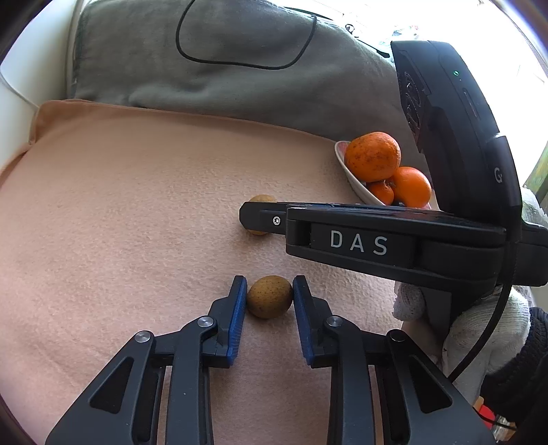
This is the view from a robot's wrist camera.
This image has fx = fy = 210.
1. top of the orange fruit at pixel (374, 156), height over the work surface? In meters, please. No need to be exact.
It reaches 0.08 m.
